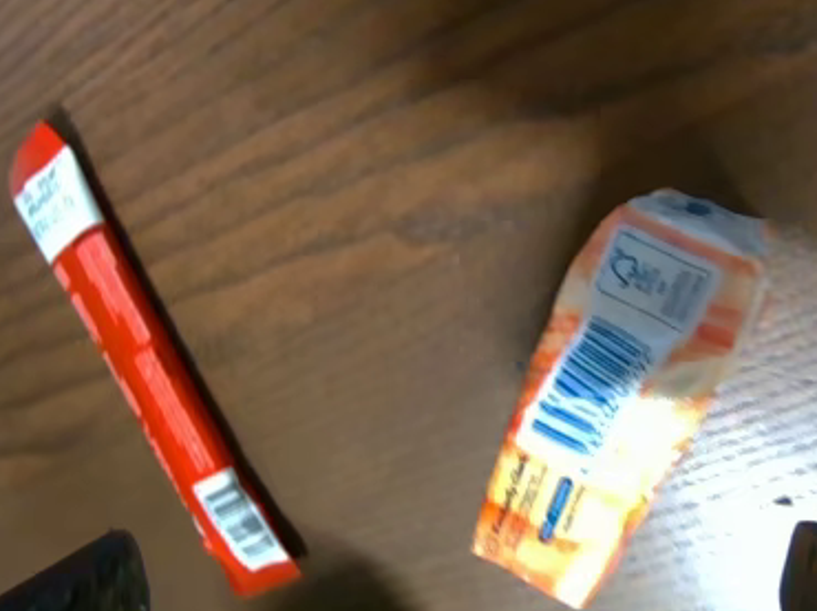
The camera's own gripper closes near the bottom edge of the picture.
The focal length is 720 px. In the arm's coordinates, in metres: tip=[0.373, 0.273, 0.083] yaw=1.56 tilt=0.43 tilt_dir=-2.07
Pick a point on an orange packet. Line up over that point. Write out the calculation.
Orange packet: pixel (663, 290)
Where the gripper would land: (535, 479)
Error right in the image ≈ 0.020 m
Error up in the image ≈ 0.036 m
Image right, in the arm's axes = (cos(yaw), sin(yaw)) = (cos(1.56), sin(1.56)) = (0.011, 1.000)
Image up, in the arm's axes = (-sin(yaw), cos(yaw)) = (-1.000, 0.011)
Move = error right × image right + error up × image up = 0.020 × (0.011, 1.000) + 0.036 × (-1.000, 0.011) = (-0.036, 0.020) m
Target = tip + move = (0.373, 0.273) + (-0.036, 0.020) = (0.337, 0.293) m
Distance to move = √((-0.036)² + 0.020²) = 0.041 m
Already lined up (within 0.02 m)? 0.041 ≥ 0.02, so no
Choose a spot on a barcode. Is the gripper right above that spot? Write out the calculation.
Barcode: pixel (603, 367)
Where the gripper would land: (535, 479)
Error right in the image ≈ 0.011 m
Error up in the image ≈ 0.023 m
Image right, in the arm's axes = (cos(yaw), sin(yaw)) = (cos(1.56), sin(1.56)) = (0.011, 1.000)
Image up, in the arm's axes = (-sin(yaw), cos(yaw)) = (-1.000, 0.011)
Move = error right × image right + error up × image up = 0.011 × (0.011, 1.000) + 0.023 × (-1.000, 0.011) = (-0.023, 0.011) m
Target = tip + move = (0.373, 0.273) + (-0.023, 0.011) = (0.350, 0.284) m
Distance to move = √((-0.023)² + 0.011²) = 0.025 m
Lined up (within 0.02 m)? 0.025 ≥ 0.02, so no
